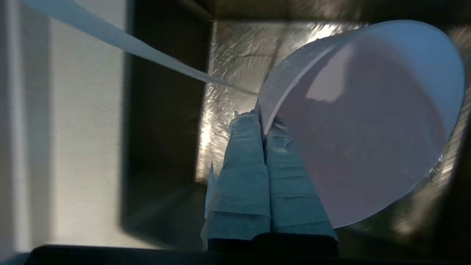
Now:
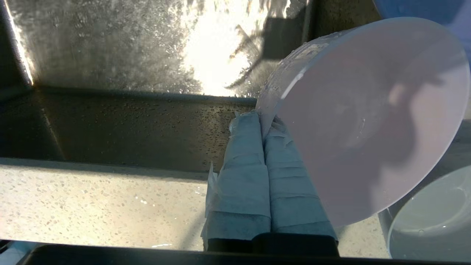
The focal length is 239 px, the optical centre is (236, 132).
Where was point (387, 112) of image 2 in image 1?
out of view
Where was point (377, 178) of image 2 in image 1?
out of view
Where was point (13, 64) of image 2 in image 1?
[189, 165]
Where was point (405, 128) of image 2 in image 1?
out of view
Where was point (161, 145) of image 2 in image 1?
out of view
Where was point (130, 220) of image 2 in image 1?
out of view
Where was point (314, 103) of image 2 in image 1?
out of view
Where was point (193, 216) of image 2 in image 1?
out of view
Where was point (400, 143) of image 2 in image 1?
out of view
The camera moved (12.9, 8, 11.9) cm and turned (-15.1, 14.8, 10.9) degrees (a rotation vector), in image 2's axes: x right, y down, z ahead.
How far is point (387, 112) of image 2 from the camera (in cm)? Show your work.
Same point in image 1: out of view, so can't triangulate
Depth ≈ 18.1 cm
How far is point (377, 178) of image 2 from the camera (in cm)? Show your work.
Same point in image 1: out of view, so can't triangulate
Depth ≈ 18.4 cm
